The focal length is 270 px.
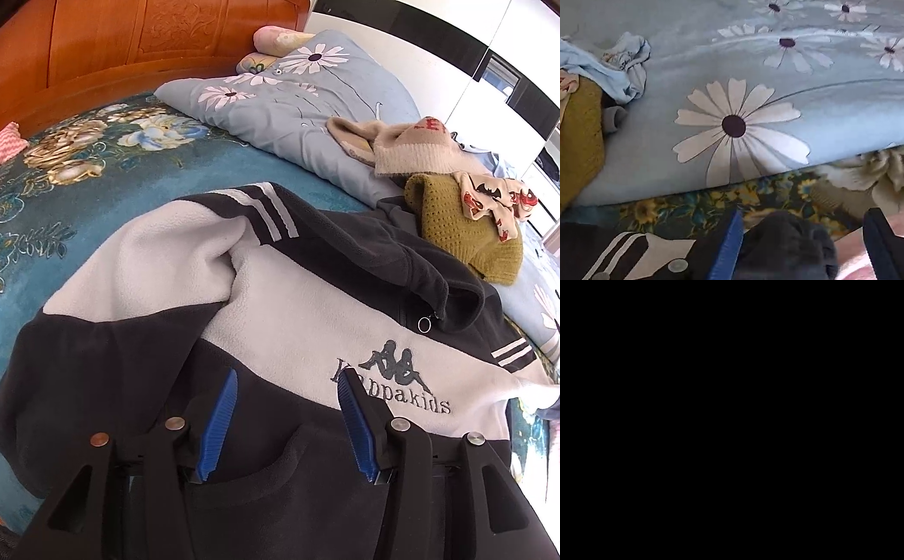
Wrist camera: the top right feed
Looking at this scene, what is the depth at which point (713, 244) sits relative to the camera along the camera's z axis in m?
0.086

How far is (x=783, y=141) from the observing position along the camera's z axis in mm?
254

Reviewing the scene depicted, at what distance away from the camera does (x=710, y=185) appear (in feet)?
0.818

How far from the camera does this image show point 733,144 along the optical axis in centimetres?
25.4

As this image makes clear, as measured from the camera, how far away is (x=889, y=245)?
71 millimetres

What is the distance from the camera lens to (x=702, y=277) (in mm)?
70

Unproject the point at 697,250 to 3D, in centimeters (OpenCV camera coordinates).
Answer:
(-1.3, 3.5, 8.3)

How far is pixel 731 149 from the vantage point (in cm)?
25.3

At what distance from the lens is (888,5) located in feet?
1.628

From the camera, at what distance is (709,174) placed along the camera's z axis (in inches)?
9.82
